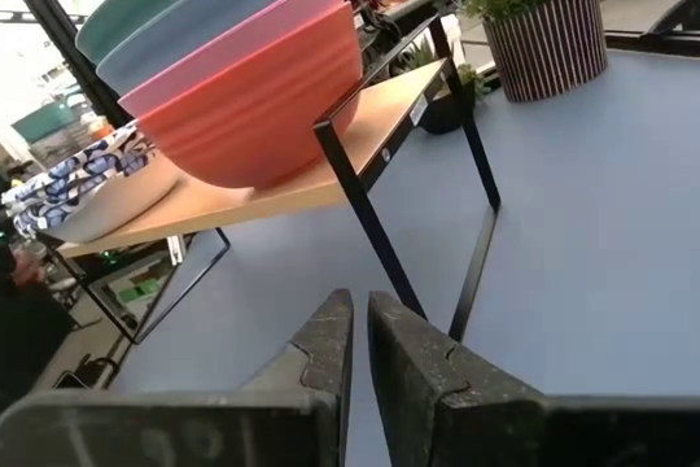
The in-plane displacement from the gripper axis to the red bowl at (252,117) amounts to 49 millimetres left and 36 millimetres up.
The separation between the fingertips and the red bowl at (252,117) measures 157 millimetres.
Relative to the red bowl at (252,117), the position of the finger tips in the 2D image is lower.
